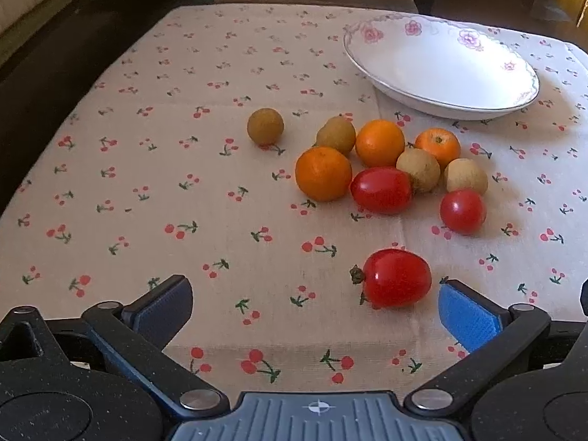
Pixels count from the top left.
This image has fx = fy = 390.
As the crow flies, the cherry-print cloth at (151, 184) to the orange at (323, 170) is 5 inches.
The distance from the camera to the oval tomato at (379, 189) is 9 inches.
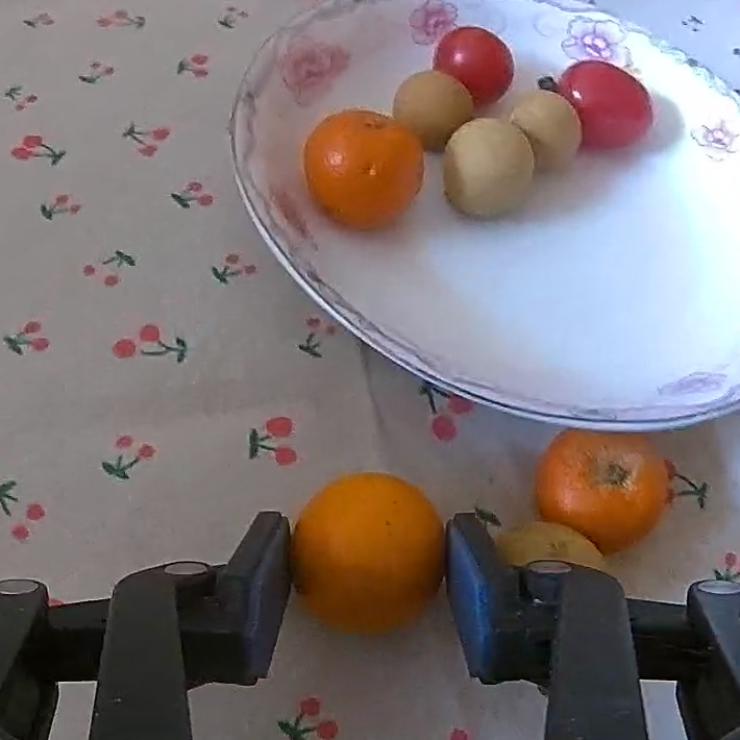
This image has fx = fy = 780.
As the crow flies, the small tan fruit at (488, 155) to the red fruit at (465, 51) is 2 inches.
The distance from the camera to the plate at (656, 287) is 9 inches.
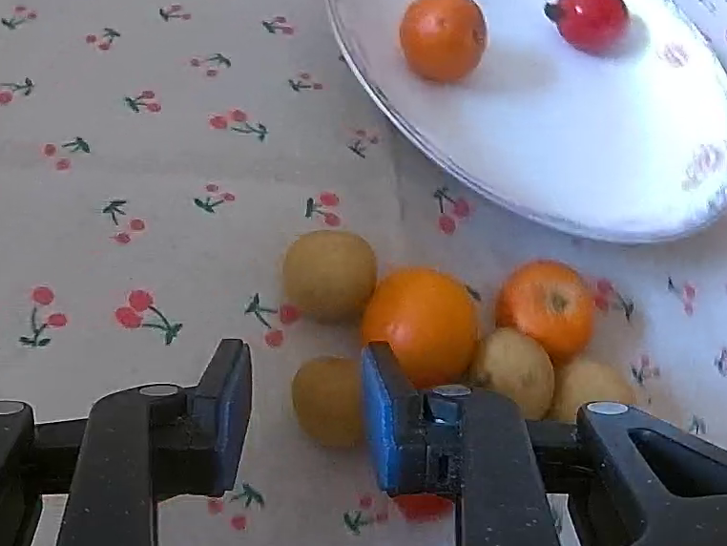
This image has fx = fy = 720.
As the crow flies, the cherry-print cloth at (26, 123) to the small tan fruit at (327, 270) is 4 inches.
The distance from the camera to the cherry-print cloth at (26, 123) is 9 inches.
